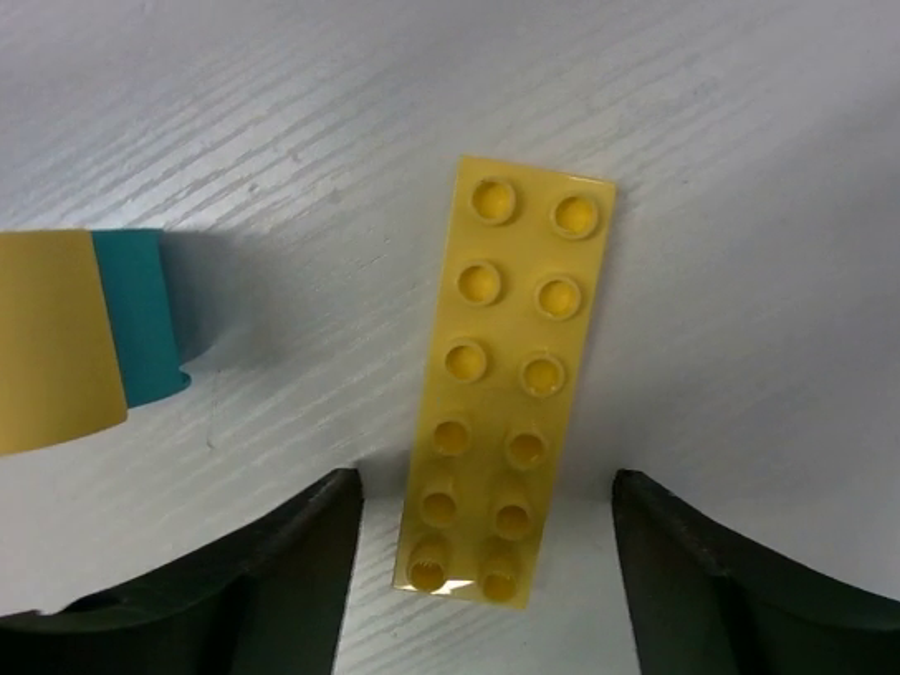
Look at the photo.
Question: The long yellow lego at pixel (528, 227) width? I need it in inches. Leave out the unit.
Answer: 1.2

Question: How long is the long yellow lego at pixel (528, 227) in actual size? I need it in inches. Leave out the unit.
Answer: 3.7

Question: the depth at the long yellow lego at pixel (528, 227)? I need it in inches. Leave out the unit.
Answer: 5.1

